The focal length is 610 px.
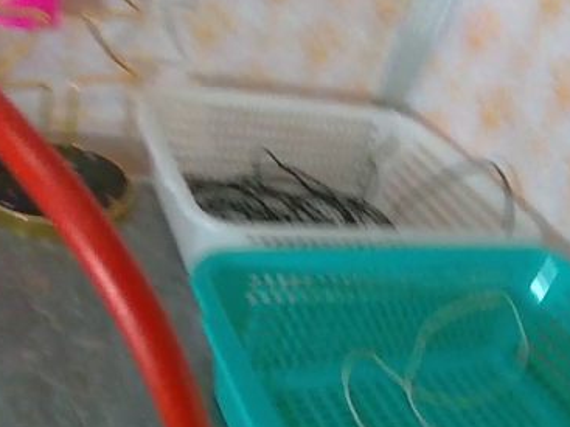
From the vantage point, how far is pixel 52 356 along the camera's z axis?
416 millimetres

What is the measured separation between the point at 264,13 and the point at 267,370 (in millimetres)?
422

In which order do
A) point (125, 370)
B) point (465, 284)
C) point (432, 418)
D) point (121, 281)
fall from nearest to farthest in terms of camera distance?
point (121, 281) < point (125, 370) < point (432, 418) < point (465, 284)

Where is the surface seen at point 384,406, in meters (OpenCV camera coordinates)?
(0.076, 0.149, 0.467)

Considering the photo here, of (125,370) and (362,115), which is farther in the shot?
(362,115)

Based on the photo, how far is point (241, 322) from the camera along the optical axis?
41.8 centimetres

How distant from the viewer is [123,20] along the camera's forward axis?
64.3 centimetres

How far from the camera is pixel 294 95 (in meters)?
0.771

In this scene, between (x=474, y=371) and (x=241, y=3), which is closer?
(x=474, y=371)

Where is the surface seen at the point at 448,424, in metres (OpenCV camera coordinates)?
(0.126, 0.164, 0.471)

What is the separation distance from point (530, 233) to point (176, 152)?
35.8cm

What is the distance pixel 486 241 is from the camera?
522 mm

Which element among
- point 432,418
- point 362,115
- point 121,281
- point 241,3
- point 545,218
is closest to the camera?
point 121,281

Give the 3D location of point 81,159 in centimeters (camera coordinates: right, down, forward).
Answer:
(-21.2, -5.6, 62.2)

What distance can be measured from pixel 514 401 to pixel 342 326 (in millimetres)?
173

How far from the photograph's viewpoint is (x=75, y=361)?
418 mm

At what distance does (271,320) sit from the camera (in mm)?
432

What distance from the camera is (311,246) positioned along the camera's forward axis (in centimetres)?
45.6

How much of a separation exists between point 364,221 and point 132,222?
264 mm

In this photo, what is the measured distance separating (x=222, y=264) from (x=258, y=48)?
39.5 centimetres

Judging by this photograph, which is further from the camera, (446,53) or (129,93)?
(446,53)

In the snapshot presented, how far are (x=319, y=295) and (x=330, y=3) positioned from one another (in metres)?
0.408

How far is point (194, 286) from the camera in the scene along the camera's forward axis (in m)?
0.366
